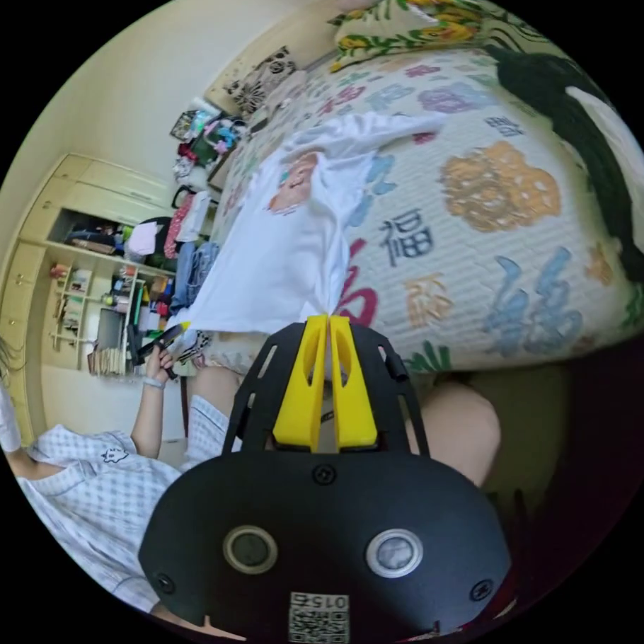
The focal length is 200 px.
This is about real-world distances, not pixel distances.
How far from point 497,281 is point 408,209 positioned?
15.3 centimetres

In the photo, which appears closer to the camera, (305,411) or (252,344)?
(305,411)

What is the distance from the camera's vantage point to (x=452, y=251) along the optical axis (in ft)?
0.635

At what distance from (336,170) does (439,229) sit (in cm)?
25.1

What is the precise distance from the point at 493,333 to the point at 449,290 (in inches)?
2.78

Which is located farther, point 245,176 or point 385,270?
point 245,176

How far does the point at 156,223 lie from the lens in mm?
1276

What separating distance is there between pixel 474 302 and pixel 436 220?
0.115 meters

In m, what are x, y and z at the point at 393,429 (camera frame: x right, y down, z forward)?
(0.024, 0.036, 0.059)

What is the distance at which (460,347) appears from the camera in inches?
7.85

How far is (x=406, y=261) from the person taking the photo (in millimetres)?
229

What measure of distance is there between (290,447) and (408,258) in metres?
0.239

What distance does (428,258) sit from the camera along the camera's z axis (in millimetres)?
211

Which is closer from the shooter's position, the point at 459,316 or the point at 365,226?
the point at 459,316

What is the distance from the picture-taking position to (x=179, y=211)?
1302 mm

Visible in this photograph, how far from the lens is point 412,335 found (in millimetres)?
222

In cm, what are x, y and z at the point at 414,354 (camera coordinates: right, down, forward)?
(11.6, 4.1, 23.4)

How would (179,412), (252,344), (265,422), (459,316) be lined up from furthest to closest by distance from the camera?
(179,412) → (252,344) → (459,316) → (265,422)

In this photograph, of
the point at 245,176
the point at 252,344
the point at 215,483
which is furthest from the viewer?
the point at 245,176

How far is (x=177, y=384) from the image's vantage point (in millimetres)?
2123

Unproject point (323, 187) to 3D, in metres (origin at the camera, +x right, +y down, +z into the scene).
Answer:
(0.002, -0.248, 0.320)

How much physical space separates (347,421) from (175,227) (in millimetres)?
1919

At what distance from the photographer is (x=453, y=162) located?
19.2cm
